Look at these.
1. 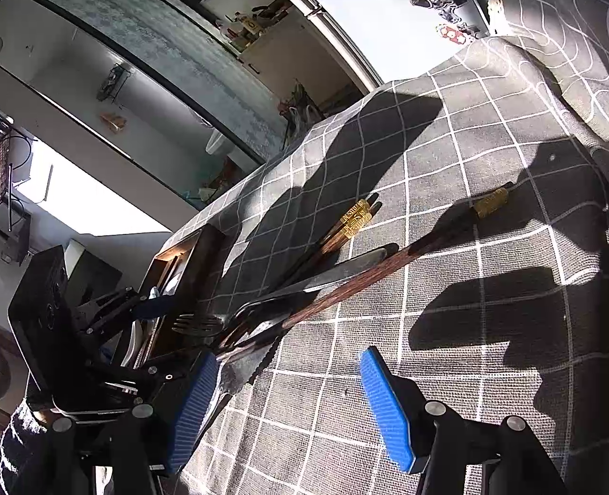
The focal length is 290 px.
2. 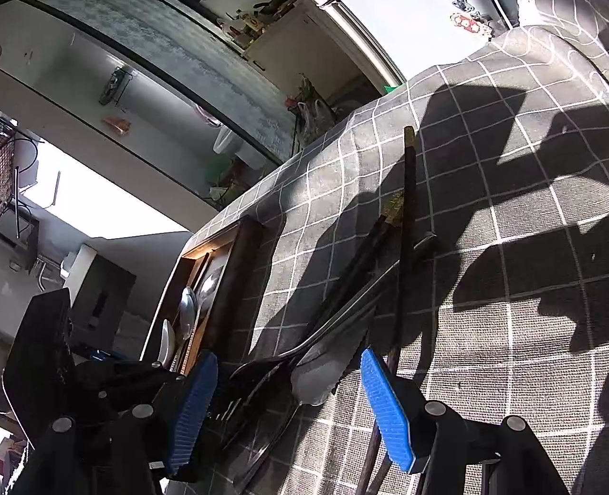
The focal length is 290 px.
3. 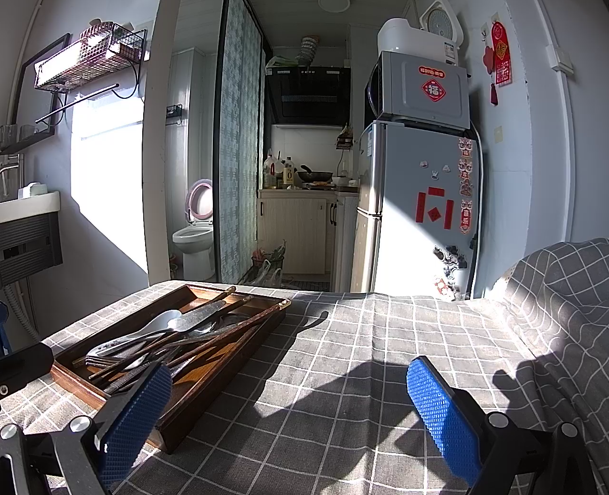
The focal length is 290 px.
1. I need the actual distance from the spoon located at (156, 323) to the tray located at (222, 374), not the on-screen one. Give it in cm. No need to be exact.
13 cm
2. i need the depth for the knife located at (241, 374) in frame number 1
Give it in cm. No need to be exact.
19 cm
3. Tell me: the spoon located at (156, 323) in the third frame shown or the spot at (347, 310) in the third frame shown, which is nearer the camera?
The spoon located at (156, 323) in the third frame shown
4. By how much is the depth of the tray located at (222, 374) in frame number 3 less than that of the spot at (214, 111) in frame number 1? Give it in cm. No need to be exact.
103 cm
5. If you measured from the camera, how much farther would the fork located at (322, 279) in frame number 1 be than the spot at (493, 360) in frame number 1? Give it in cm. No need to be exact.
9 cm
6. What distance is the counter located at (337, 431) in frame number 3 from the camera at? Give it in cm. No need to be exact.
20 cm
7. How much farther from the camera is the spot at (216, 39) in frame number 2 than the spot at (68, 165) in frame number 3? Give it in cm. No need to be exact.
86 cm
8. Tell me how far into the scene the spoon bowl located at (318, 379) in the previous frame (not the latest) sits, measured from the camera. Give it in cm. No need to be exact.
17 cm
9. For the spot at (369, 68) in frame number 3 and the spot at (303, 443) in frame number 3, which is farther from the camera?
The spot at (369, 68) in frame number 3
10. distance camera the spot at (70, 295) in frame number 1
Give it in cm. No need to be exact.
78 cm
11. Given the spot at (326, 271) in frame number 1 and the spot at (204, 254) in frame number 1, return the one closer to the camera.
The spot at (326, 271) in frame number 1
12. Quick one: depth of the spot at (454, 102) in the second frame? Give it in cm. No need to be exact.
20 cm
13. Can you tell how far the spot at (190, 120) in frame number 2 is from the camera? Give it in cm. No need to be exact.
232 cm
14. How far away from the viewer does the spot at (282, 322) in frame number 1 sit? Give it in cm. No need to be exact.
19 cm
